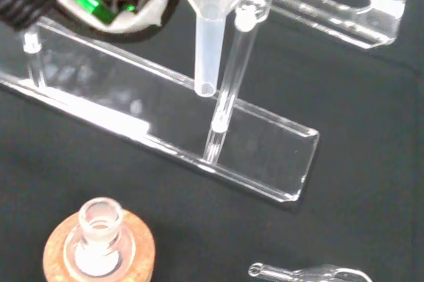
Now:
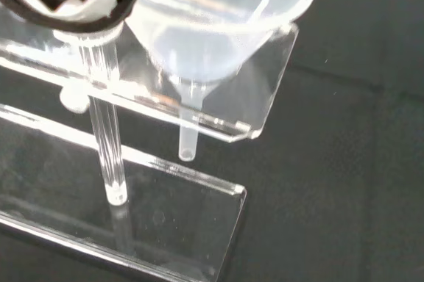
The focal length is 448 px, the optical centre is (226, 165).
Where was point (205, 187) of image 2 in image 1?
[284, 129]
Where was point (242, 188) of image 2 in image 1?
[315, 132]
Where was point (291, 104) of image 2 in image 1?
[349, 75]
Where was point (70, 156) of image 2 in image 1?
[178, 94]
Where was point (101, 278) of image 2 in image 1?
[209, 184]
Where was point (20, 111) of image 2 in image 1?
[137, 56]
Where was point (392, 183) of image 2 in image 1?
out of view
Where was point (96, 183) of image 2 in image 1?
[200, 116]
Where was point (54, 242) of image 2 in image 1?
[172, 154]
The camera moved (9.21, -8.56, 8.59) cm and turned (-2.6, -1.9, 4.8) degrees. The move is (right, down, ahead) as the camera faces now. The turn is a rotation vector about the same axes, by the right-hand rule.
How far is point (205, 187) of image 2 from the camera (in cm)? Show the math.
Match in image 1: (284, 129)
Lens distortion: small
With the camera's turn undone = (284, 129) rotated by (2.6, 1.9, -4.8) degrees = (295, 103)
Shift in x = 295 - 205 = 90 px
Pixels from centre = 295 - 226 = 69 px
Depth = (focal length × move right - pixels from centre × move ahead) / shift = (448 × 9.21 - 69 × 8.59) / 90 = (4126.08 - 592.71) / 90 = 3533.37 / 90 = 39.3 cm
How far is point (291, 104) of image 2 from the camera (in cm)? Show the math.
Match in image 1: (349, 75)
Lens distortion: small
With the camera's turn undone = (349, 75) rotated by (2.6, 1.9, -4.8) degrees = (358, 42)
Shift in x = 358 - 291 = 67 px
Pixels from centre = 358 - 226 = 132 px
Depth = (focal length × move right - pixels from centre × move ahead) / shift = (448 × 9.21 - 132 × 8.59) / 67 = (4126.08 - 1133.88) / 67 = 2992.2 / 67 = 44.7 cm
